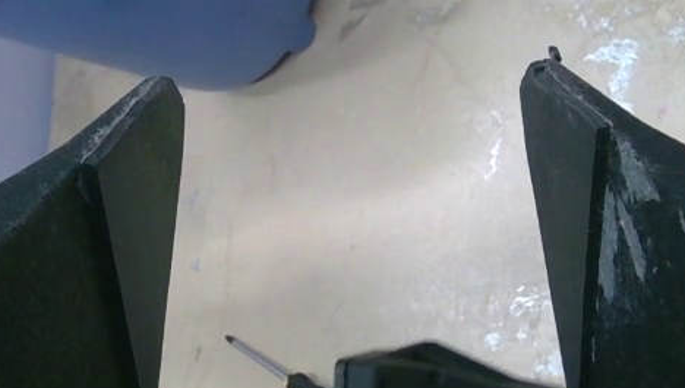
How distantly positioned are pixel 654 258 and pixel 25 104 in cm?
103.3

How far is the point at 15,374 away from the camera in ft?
0.25

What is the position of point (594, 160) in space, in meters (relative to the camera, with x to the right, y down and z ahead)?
(0.037, -0.005, 0.093)

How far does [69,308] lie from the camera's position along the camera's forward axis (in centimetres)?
8.9

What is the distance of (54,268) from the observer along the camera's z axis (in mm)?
85

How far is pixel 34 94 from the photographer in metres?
0.96

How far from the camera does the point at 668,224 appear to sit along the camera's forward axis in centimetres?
7.4

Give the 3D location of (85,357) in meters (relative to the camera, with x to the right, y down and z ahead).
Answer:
(-0.038, 0.024, 0.092)

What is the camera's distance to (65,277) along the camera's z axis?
88 millimetres

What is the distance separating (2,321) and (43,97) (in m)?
1.00

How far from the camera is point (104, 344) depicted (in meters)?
0.10

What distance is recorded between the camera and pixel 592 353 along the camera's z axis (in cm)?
9.9

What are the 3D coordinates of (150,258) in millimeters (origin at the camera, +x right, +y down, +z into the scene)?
(-35, 12, 115)

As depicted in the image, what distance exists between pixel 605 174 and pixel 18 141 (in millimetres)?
1032

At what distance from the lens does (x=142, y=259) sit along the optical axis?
0.11 m
